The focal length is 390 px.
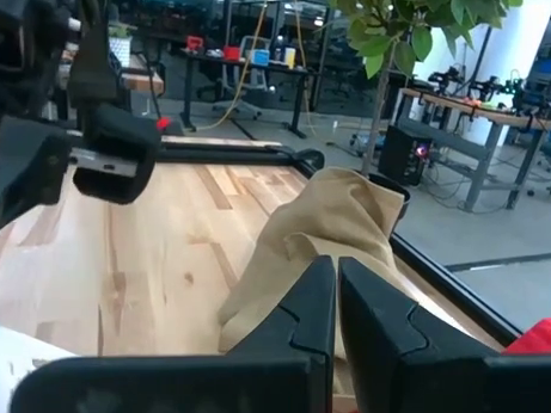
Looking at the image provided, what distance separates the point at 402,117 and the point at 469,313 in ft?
11.937

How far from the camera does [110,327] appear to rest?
337 mm

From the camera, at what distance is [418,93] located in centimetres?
332.4

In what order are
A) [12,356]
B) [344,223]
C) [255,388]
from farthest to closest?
1. [344,223]
2. [12,356]
3. [255,388]

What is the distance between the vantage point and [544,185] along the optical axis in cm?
387.1

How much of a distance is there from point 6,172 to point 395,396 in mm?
204

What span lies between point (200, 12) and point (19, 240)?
13.943ft

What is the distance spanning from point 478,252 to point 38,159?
2710 mm

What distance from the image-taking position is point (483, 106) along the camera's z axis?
300.3 centimetres

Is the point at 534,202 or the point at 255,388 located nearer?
the point at 255,388

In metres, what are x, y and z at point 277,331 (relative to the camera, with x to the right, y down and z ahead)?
(0.001, 0.021, 0.066)

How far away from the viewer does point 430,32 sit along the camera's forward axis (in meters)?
0.323

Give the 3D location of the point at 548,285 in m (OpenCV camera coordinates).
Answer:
(1.620, 0.473, 2.172)

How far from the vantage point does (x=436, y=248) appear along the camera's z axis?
7.989 feet

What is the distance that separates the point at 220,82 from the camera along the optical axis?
4765 mm

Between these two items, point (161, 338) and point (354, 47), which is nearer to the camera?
point (161, 338)

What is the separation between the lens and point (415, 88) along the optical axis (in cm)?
344.6

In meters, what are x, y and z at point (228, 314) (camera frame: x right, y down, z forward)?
(-0.041, 0.097, 0.355)

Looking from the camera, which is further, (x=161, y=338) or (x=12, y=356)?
(x=161, y=338)

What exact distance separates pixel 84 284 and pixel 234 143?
0.510m

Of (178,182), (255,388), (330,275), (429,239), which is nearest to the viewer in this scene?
(255,388)

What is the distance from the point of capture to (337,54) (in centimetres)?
458.0

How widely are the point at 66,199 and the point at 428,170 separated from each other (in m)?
3.653
